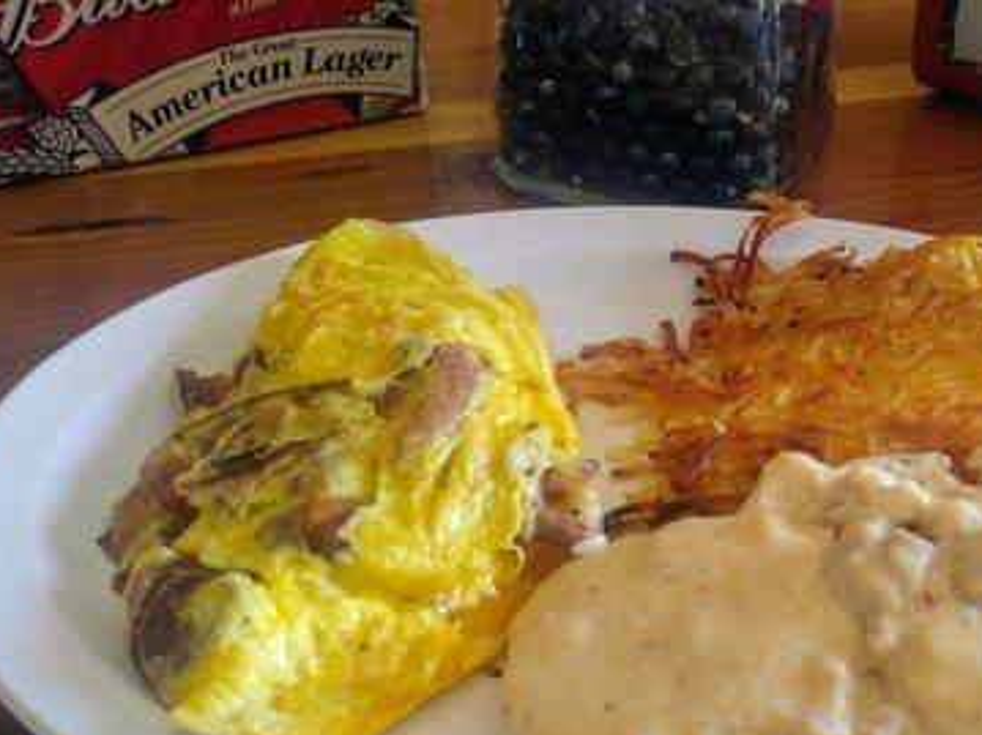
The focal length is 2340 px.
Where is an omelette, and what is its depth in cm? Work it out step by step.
Location: (346, 501)
Edge pixels: (198, 730), (482, 288)
Apparent span = √((482 − 198)² + (730 − 288)²) = 525 px
Physical span ≈ 10.3 cm
Distance from the camera = focal length × physical span / apparent span = 2340 × 10.3 / 525 = 45.9 cm
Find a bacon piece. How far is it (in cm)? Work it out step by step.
Location: (441, 394)
Edge pixels: (403, 457), (471, 351)
Apparent span = √((471 − 403)² + (457 − 351)²) = 126 px
Physical span ≈ 2.6 cm
Distance from the camera = focal length × physical span / apparent span = 2340 × 2.6 / 126 = 48.3 cm
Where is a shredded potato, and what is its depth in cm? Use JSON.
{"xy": [879, 370], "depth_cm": 54.6}
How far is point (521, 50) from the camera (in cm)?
59.7
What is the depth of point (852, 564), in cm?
43.5
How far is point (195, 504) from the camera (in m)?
0.45
